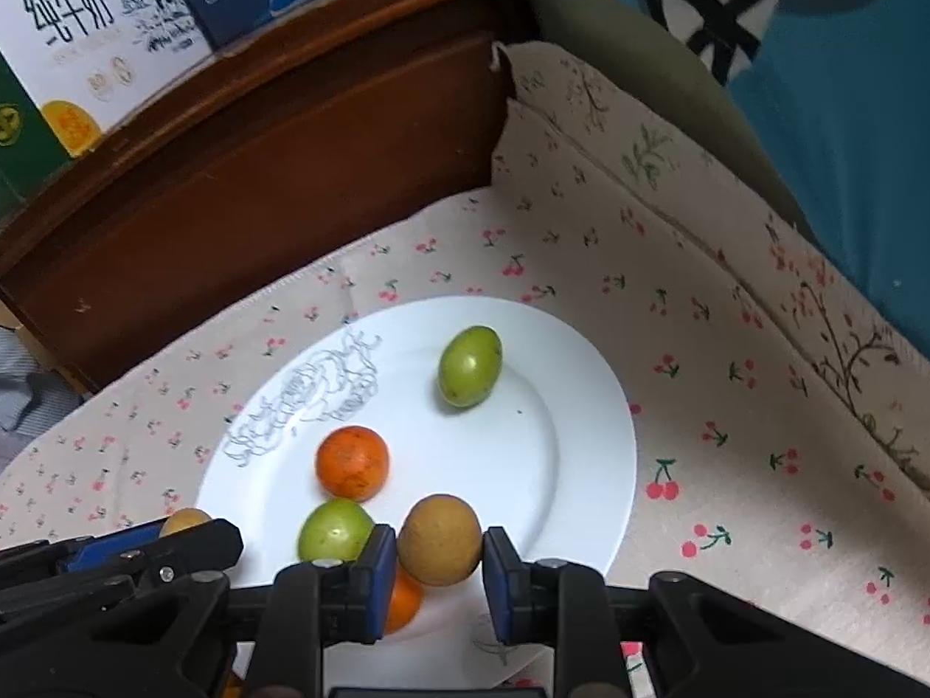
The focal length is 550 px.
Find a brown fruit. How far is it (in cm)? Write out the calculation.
Pixel: (441, 530)
Endpoints: (439, 494), (439, 586)
Span in pixels = 586 - 494 = 92 px
Actual span ≈ 2.5 cm
Distance from the camera = focal length × actual span / span in pixels = 550 × 2.5 / 92 = 14.9 cm
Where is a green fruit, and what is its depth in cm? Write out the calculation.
Pixel: (470, 364)
Endpoints: (451, 404), (489, 328)
Span in pixels = √((489 - 451)² + (404 - 328)²) = 85 px
Actual span ≈ 3.7 cm
Distance from the camera = focal length × actual span / span in pixels = 550 × 3.7 / 85 = 23.9 cm
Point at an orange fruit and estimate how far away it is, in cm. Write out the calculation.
Pixel: (351, 457)
Endpoints: (316, 453), (388, 470)
Span in pixels = √((388 - 316)² + (470 - 453)²) = 74 px
Actual span ≈ 3.1 cm
Distance from the camera = focal length × actual span / span in pixels = 550 × 3.1 / 74 = 23.0 cm
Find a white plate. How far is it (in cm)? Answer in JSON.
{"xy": [543, 460], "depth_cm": 21.2}
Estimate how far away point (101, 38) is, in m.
0.305
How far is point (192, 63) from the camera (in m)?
0.443
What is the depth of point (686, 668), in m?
0.063
